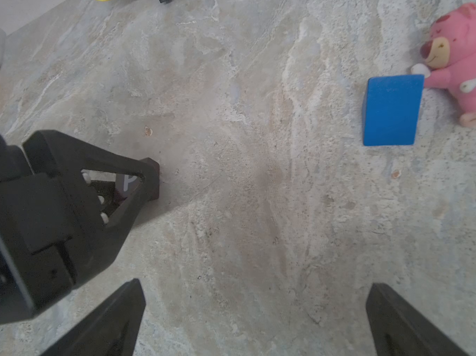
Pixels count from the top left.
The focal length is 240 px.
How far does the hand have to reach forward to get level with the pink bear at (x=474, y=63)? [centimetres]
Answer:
Approximately 8.0 cm.
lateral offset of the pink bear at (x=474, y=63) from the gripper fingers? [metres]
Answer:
Right: 0.124 m.
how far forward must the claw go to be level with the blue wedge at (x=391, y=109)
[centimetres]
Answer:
Approximately 8.3 cm.
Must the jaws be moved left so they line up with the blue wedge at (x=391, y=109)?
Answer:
No.
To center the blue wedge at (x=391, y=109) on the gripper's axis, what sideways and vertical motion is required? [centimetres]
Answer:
Right: 8.5 cm, up: 4.8 cm.
